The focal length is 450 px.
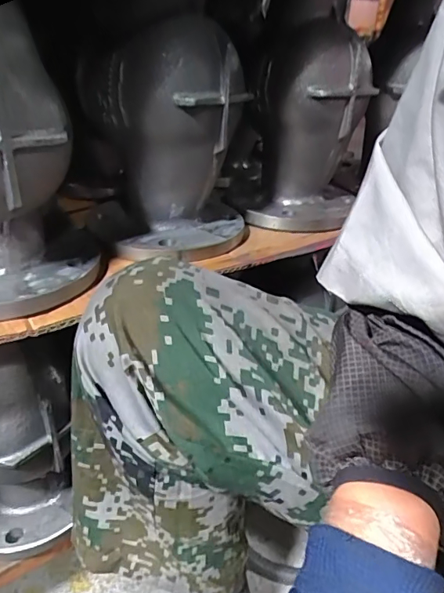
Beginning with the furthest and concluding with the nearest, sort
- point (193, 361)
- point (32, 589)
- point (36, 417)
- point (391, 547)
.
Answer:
point (32, 589), point (36, 417), point (193, 361), point (391, 547)

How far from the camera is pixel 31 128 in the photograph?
1.008 ft

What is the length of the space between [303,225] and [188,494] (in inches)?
12.50

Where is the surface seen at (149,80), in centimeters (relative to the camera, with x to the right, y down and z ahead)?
(-5.9, -17.4, 36.4)

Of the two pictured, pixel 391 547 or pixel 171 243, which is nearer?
pixel 391 547

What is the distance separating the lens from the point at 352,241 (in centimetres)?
27.4

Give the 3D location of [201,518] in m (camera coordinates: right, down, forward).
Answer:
(-0.016, 0.176, 0.360)

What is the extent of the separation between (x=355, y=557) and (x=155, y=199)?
1.142ft

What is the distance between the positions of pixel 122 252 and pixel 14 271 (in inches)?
3.94

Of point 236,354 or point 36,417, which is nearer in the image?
point 236,354

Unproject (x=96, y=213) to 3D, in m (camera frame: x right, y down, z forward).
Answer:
(-0.140, -0.092, 0.505)

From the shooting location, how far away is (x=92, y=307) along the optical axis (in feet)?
1.026

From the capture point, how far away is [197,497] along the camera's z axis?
34.7 cm

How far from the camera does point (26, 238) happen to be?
37.7cm

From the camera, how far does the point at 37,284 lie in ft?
1.188

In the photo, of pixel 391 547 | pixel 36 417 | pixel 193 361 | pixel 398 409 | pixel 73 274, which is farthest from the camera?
pixel 36 417

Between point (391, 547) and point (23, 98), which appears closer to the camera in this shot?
point (391, 547)

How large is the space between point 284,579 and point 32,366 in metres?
0.418

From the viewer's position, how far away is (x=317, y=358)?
313mm

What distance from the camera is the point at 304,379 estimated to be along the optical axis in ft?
1.010

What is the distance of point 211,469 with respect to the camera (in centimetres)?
29.8

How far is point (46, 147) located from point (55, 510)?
38.8 cm

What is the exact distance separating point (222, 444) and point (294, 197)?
1.129 ft
